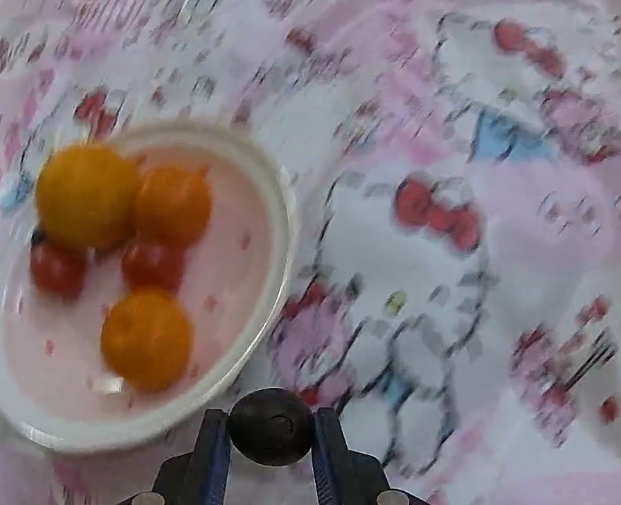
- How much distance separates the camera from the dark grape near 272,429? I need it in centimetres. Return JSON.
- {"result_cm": 11.3}
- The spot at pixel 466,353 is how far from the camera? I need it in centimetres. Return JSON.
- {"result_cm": 16.2}
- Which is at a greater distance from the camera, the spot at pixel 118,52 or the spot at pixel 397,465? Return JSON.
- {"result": "spot at pixel 118,52"}
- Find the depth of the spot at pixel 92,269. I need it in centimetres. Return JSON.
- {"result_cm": 23.2}
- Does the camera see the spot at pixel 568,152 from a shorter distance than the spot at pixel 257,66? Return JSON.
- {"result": true}
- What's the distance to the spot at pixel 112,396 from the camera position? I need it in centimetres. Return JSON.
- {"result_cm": 18.4}
